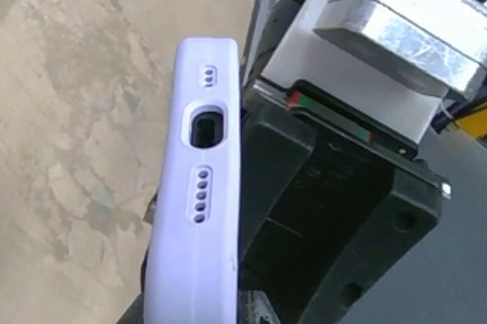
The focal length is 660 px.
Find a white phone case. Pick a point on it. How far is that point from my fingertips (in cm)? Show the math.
Where the fingertips would meet: at (206, 305), depth ≈ 14.8 cm
White phone case: at (196, 207), depth ≈ 9.2 cm
Ahead = object depth − fingertip depth = 9.2 − 14.8 = -5.6 cm
Right of the fingertips ≈ 0.2 cm
Down from the fingertips ≈ -2.3 cm
Distance = √(ahead² + right² + down²) = √((-5.6)² + 0.2² + (-2.3)²) = 6.1 cm
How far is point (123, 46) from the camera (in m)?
0.595
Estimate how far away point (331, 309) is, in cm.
22.8
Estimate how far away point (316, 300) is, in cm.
22.5
